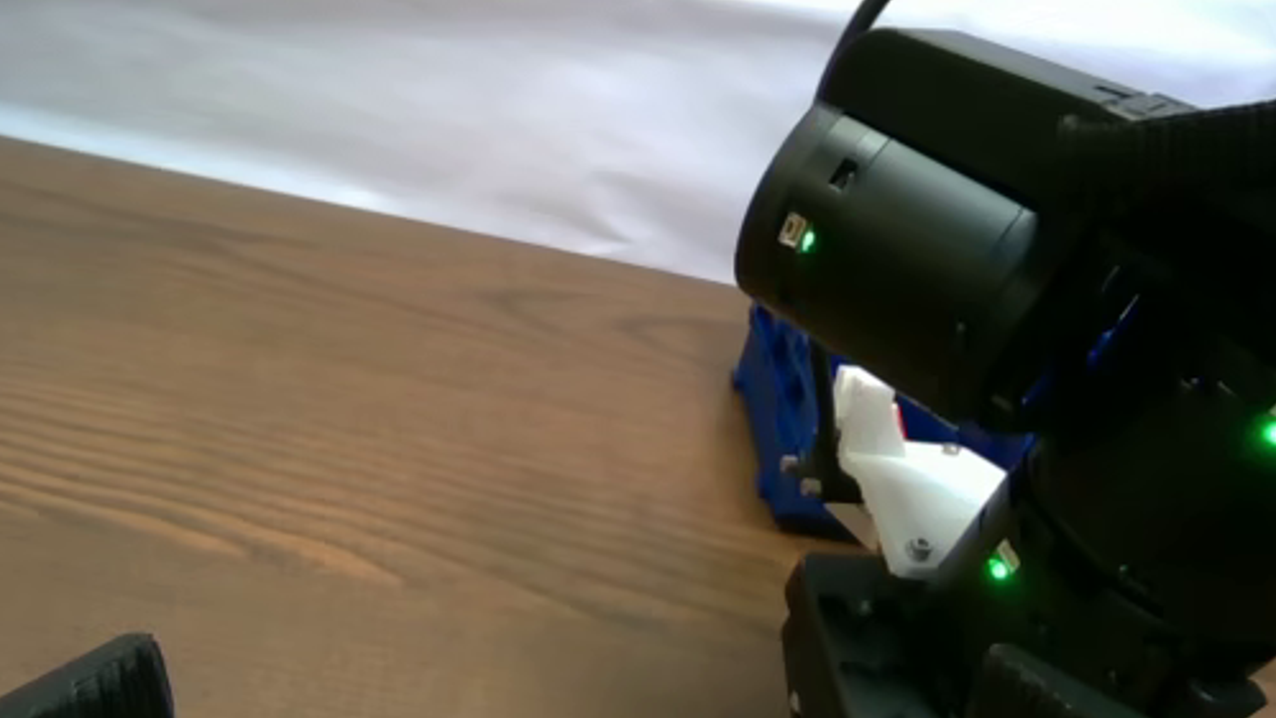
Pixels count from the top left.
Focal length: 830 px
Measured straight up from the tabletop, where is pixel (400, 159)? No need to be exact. 4 centimeters
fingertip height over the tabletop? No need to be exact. 16 centimeters
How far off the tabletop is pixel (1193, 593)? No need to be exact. 16 centimeters
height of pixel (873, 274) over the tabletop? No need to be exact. 19 centimeters
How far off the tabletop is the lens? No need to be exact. 24 centimeters
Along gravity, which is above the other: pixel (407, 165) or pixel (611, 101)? pixel (611, 101)
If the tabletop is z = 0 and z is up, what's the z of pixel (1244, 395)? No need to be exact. 19 centimeters
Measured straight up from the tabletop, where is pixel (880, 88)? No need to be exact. 22 centimeters
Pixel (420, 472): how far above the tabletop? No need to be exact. 0 centimeters
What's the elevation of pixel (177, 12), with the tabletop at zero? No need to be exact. 11 centimeters
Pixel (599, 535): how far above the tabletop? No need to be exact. 0 centimeters
